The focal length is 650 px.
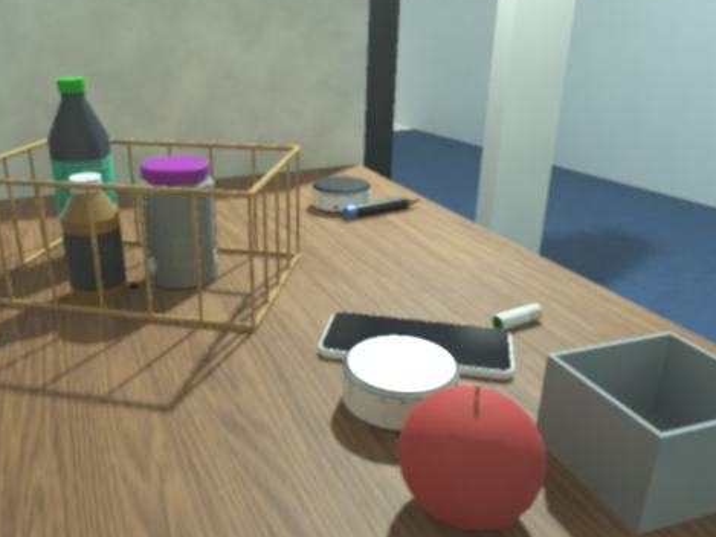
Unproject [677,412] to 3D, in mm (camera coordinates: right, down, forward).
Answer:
(218, 100, 484)

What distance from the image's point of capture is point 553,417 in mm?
449

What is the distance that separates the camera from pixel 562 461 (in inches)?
17.58

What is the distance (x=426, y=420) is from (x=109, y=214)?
0.398 meters

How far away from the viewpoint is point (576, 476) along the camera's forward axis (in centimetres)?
43.6

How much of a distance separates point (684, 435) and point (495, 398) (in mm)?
99

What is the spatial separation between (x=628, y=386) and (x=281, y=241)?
1.496 ft

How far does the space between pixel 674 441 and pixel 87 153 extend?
0.591m

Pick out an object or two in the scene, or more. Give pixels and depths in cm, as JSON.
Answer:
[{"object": "phone", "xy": [458, 339], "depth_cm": 58.4}, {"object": "battery", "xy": [516, 316], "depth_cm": 62.2}, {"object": "bottle", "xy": [84, 246], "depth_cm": 61.1}, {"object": "marker", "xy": [377, 208], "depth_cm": 92.4}]

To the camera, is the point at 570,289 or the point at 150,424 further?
the point at 570,289

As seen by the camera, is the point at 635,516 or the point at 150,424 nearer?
the point at 635,516

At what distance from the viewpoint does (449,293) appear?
692mm

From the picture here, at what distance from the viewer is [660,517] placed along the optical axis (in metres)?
0.396

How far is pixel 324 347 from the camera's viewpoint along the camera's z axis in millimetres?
560

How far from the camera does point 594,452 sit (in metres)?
0.417

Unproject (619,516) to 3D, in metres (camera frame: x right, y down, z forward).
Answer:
(0.151, 0.145, 0.405)

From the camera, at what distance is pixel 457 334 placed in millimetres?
591

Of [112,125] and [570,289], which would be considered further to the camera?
[112,125]
